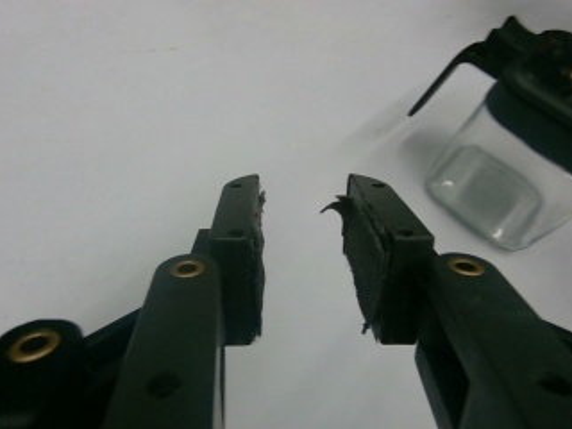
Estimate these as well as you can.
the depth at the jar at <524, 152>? 19.2 cm
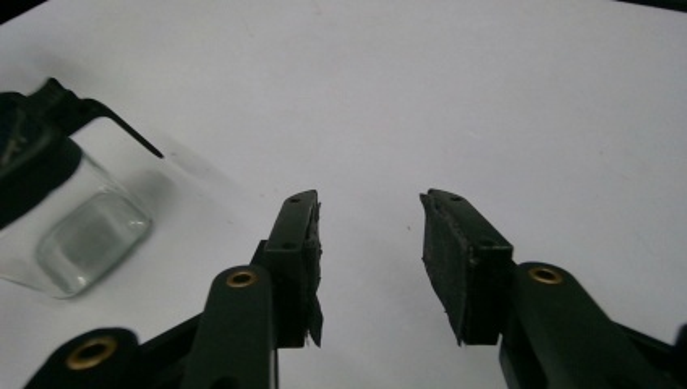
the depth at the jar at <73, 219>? 22.7 cm
